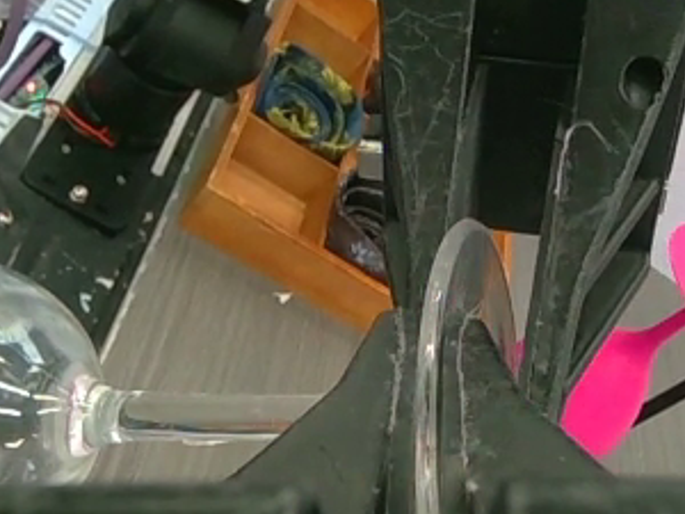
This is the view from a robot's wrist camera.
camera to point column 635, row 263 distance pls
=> Maybe 212 mm.
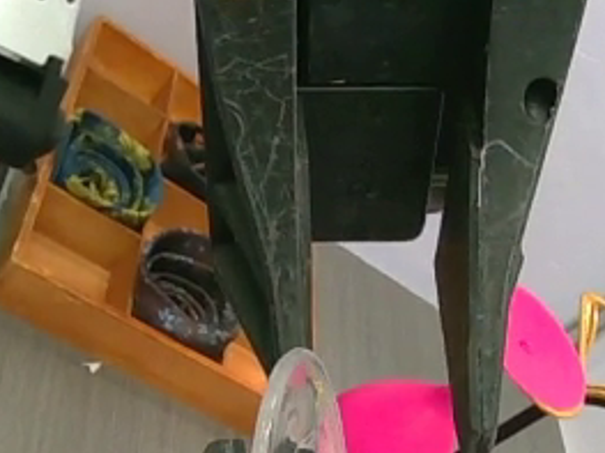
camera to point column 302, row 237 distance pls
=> Maybe 205 mm.
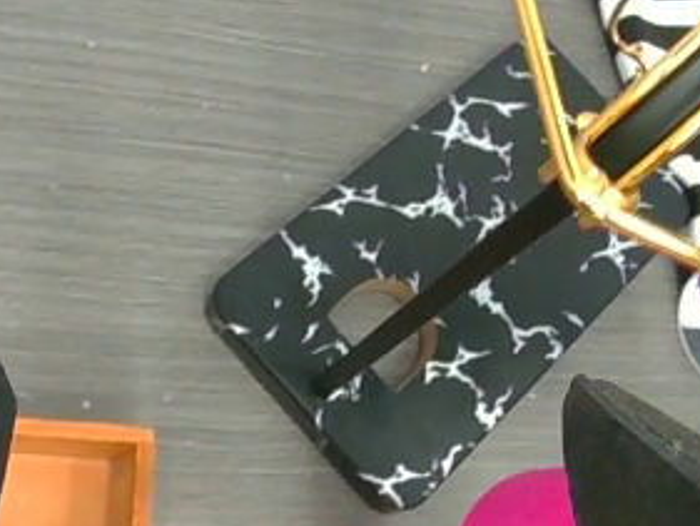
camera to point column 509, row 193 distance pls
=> Maybe 521 mm.
